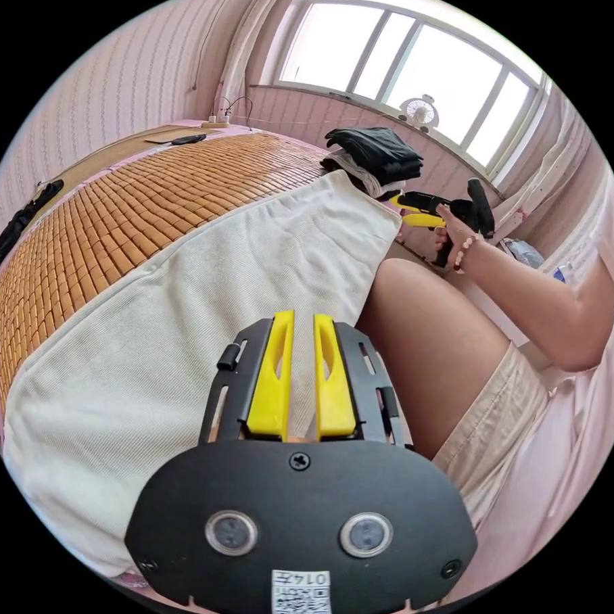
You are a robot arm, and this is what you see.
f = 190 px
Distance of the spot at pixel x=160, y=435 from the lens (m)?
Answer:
0.101 meters
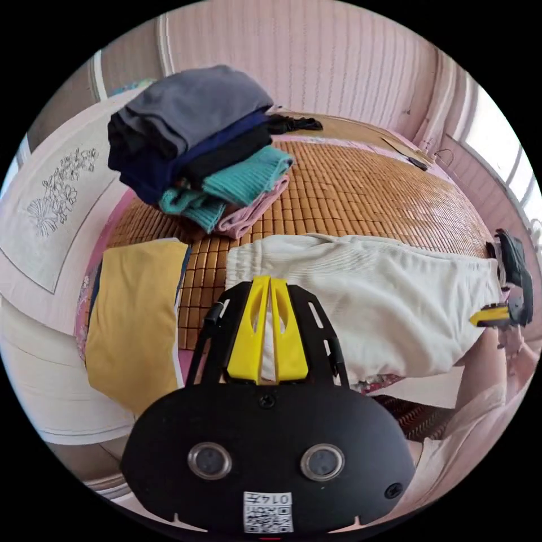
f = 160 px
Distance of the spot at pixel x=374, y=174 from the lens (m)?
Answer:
0.425 meters
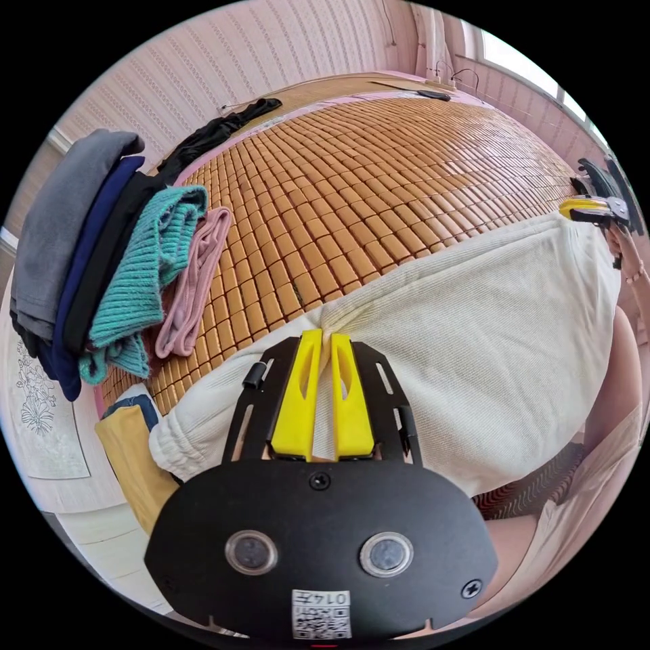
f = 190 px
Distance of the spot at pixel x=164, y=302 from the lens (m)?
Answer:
0.184 meters
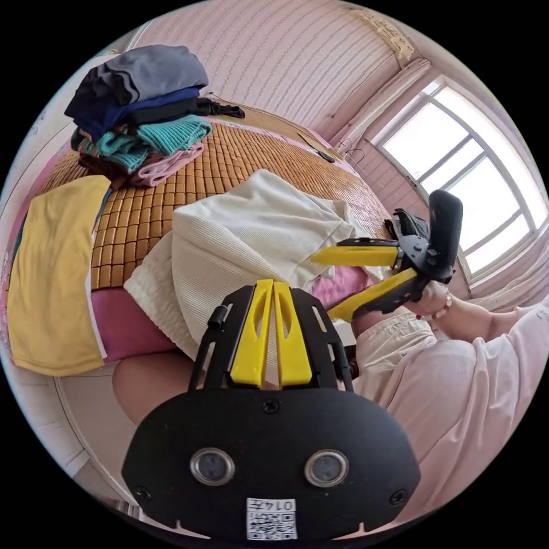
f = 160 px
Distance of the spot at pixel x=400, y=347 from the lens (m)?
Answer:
0.232 meters
